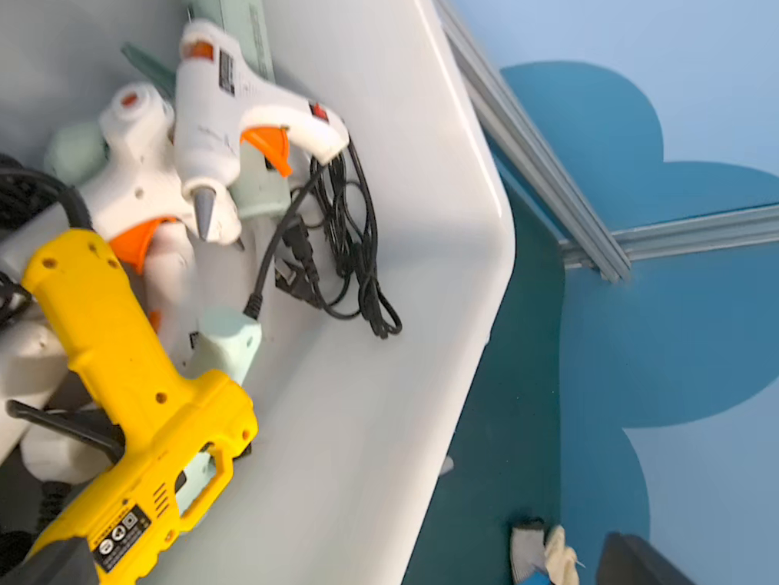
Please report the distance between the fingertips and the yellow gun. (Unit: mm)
126 mm
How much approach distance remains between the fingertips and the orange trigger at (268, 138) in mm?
202 mm
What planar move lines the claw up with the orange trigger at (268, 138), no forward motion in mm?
45 mm left, 14 mm up
